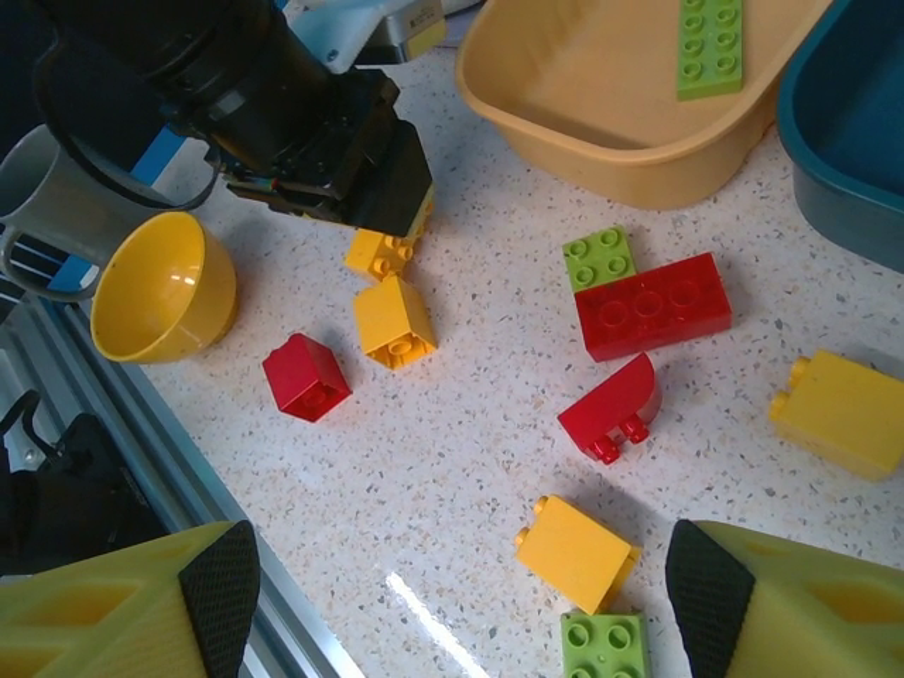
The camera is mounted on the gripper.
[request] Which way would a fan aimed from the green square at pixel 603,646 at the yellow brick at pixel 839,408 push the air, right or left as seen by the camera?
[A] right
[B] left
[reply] A
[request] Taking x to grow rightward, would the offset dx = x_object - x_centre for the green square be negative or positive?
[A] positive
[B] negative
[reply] A
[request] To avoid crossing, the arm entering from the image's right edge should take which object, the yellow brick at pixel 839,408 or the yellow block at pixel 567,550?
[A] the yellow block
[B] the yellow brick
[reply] B
